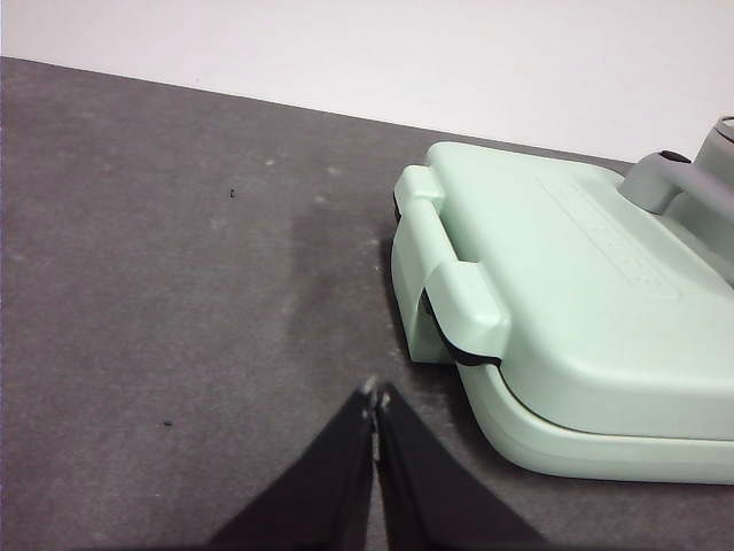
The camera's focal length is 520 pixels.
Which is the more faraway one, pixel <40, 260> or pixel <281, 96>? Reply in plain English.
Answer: Pixel <281, 96>.
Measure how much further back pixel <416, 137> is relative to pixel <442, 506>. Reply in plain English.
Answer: About 610 millimeters further away.
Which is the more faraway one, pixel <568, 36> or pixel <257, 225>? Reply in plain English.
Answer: Pixel <568, 36> is further.
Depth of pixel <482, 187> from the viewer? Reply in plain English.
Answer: Depth: 333 millimeters.
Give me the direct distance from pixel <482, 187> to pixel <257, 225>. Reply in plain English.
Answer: That's roughly 181 millimeters.
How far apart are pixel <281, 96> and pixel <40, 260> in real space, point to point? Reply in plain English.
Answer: Estimated: 426 millimeters.
